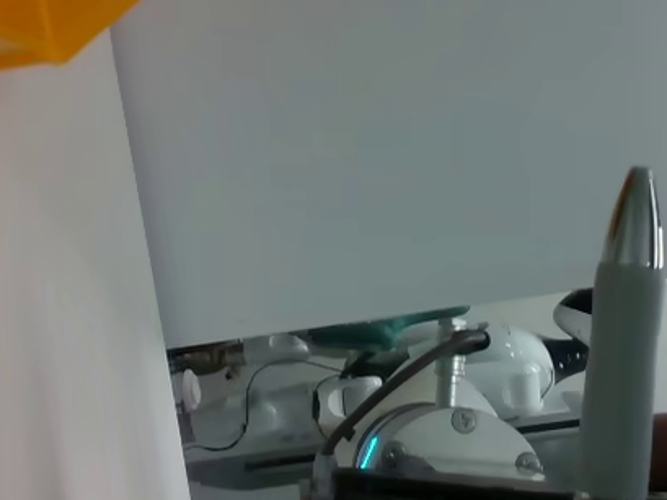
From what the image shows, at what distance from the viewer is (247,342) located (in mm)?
2458

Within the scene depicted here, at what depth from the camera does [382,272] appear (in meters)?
0.796

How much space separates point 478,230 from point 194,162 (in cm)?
23.4

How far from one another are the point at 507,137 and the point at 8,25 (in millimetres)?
422

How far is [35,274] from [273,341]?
1844 mm

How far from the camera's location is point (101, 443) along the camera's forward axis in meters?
0.625

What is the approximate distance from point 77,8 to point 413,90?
14.01 inches

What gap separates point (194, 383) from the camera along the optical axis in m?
2.230

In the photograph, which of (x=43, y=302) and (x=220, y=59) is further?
(x=220, y=59)

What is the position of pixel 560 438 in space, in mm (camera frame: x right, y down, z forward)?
(463, 387, 2025)

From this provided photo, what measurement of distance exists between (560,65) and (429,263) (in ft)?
0.600

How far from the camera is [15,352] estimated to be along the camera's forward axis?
0.525 m

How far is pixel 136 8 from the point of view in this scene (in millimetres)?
801

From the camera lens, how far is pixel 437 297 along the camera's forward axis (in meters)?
0.794

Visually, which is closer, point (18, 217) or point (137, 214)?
point (18, 217)

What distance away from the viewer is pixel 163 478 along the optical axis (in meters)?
0.737

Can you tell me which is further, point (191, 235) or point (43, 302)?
point (191, 235)

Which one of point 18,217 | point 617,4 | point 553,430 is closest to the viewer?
point 18,217

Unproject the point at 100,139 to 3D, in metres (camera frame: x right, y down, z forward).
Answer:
(-0.168, -0.080, 0.721)

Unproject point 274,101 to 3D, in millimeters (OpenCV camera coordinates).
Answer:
(-47, -119, 794)

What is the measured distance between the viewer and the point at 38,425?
1.765 ft

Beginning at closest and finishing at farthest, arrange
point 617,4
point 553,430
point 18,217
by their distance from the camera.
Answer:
point 18,217, point 617,4, point 553,430

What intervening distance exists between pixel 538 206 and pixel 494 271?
0.203 ft
